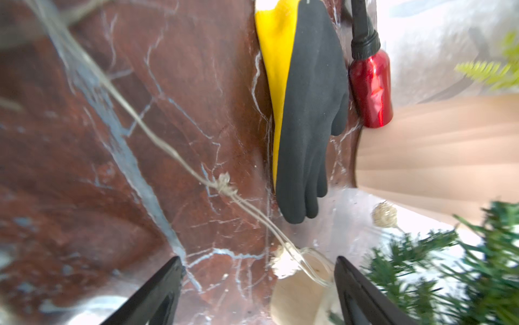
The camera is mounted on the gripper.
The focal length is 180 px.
Is the glove more than 20 cm from the gripper's fingertips in a straight line?
a) Yes b) No
b
Is the glove at a larger or smaller distance from the camera than the red bottle? Pick farther or closer.
a) farther b) closer
b
Pick right or left: where are the gripper jaws relative to the red bottle in the photo?
a) right b) left
b
